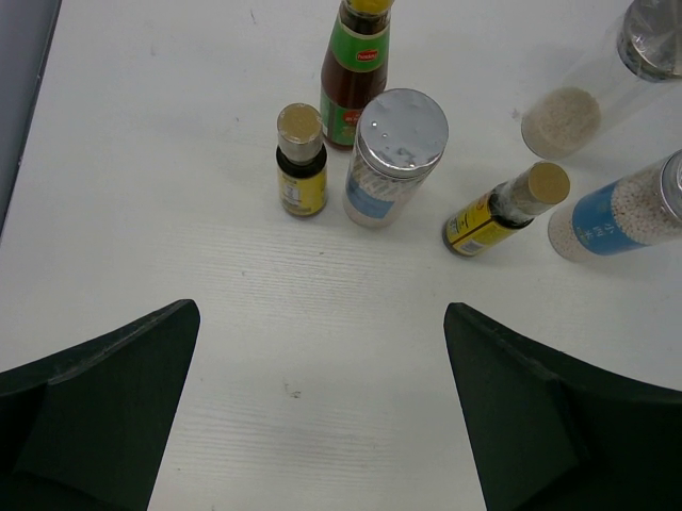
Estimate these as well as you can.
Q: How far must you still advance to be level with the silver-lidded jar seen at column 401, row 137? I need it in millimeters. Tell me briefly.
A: The silver-lidded jar seen at column 401, row 137: 139 millimeters.
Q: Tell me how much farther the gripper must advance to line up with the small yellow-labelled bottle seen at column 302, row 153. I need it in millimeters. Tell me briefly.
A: 139 millimeters or so.
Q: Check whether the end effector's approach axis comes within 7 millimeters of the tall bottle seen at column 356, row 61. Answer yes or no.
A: No
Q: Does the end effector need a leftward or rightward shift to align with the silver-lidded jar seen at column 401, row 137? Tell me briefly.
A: Confirmed: right.
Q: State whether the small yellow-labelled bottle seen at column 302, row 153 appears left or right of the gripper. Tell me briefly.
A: Left, judging by the image.
